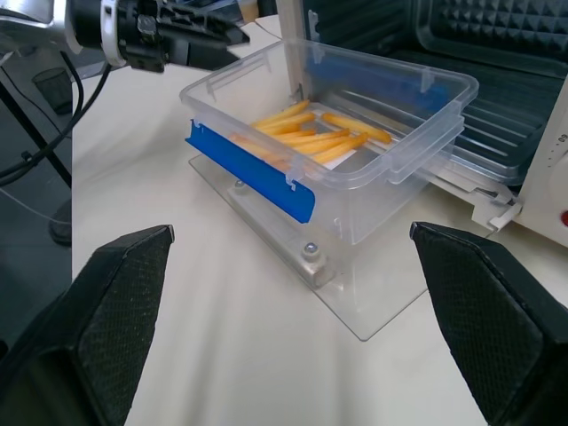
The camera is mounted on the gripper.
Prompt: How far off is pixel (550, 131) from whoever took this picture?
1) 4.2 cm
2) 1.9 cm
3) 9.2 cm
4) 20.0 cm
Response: 4

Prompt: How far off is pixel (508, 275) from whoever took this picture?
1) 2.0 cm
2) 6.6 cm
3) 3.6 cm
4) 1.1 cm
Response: 2

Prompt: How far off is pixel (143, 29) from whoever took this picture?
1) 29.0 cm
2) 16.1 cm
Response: 1

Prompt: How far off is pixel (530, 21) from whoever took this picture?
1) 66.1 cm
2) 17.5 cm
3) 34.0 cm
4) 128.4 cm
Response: 3

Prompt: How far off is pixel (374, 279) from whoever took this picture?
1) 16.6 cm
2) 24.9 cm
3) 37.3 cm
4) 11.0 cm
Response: 2

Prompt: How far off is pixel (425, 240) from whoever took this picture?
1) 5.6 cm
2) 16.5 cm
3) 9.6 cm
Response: 3

